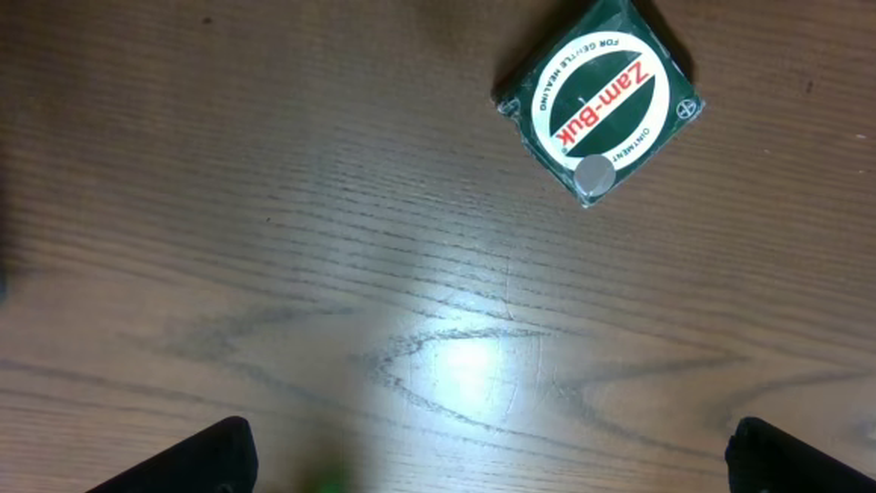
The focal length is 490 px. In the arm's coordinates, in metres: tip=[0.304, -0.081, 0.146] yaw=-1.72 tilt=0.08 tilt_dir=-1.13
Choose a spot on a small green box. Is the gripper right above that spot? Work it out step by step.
Small green box: pixel (599, 100)
Going straight down, the gripper lands at: (466, 211)
Error right in the picture ≈ 0.053 m
Error up in the picture ≈ 0.053 m
Picture right, in the arm's axes = (cos(yaw), sin(yaw)) = (cos(-1.72), sin(-1.72)) = (-0.149, -0.989)
Picture up, in the arm's axes = (-sin(yaw), cos(yaw)) = (0.989, -0.149)
Move = error right × picture right + error up × picture up = 0.053 × (-0.149, -0.989) + 0.053 × (0.989, -0.149) = (0.045, -0.060) m
New position = tip + move = (0.304, -0.081) + (0.045, -0.060) = (0.349, -0.141) m
Length of the move = √(0.045² + (-0.060)²) = 0.075 m
Lined up (within 0.02 m)? 0.075 ≥ 0.02, so no
